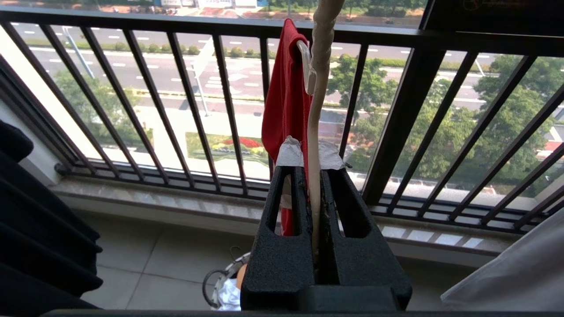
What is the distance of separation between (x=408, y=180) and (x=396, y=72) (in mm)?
431

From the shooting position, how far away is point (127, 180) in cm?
136.3

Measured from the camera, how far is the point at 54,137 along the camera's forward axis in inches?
50.16

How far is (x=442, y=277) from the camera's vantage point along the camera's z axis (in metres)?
1.292

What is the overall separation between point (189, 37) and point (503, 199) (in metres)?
1.245

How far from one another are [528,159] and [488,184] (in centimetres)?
16.0

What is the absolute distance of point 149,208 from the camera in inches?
54.06

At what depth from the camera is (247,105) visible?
96.6 centimetres

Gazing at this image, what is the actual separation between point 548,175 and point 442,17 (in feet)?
2.466

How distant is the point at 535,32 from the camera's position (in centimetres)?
62.5

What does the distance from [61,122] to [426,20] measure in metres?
1.431

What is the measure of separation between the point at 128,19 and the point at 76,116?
24.00 inches

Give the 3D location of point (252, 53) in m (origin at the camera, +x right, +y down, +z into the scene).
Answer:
(-0.100, -0.303, 0.818)

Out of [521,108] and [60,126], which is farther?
[60,126]

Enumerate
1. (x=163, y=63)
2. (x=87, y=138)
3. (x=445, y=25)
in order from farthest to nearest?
(x=87, y=138) > (x=163, y=63) > (x=445, y=25)

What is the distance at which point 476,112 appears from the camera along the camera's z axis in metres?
0.841

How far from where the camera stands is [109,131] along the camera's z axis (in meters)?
1.177

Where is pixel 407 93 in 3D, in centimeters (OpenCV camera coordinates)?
(32.9, -18.1, 78.6)

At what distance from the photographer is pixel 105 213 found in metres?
1.517

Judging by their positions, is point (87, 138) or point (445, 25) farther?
point (87, 138)

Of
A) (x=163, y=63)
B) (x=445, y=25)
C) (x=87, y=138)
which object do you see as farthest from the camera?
(x=87, y=138)

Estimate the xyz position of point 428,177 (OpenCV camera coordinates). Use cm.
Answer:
(53.0, 6.9, 107.8)
